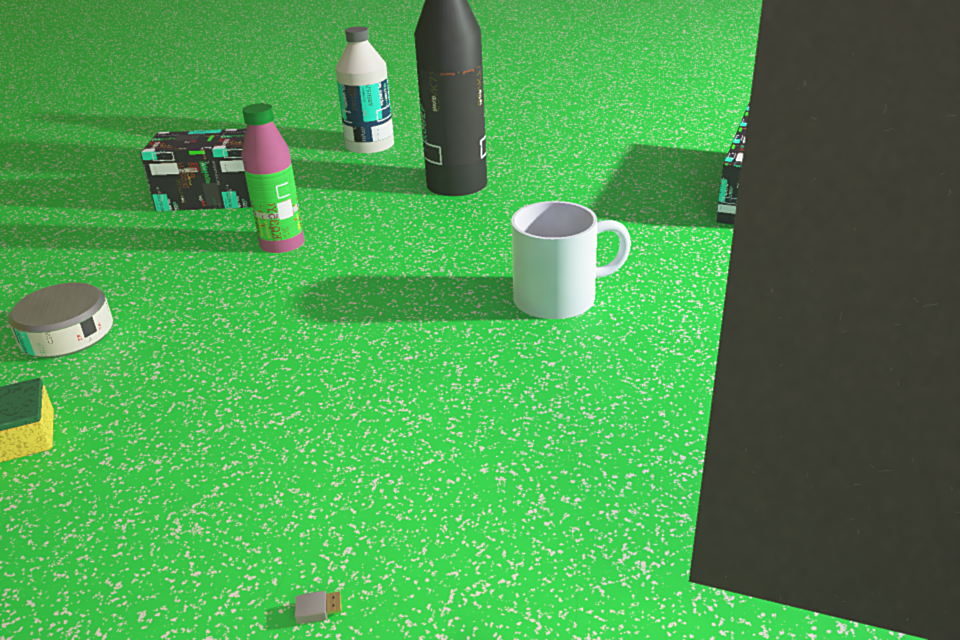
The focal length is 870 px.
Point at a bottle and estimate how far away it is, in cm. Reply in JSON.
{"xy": [364, 95], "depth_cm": 114.3}
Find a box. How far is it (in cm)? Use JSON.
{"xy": [196, 170], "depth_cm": 102.7}
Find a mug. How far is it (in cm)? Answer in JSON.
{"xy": [561, 262], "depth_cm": 78.5}
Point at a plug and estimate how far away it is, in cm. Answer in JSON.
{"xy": [316, 606], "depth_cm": 53.9}
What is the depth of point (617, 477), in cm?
63.5
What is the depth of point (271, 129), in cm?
89.4
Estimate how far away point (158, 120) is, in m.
1.334
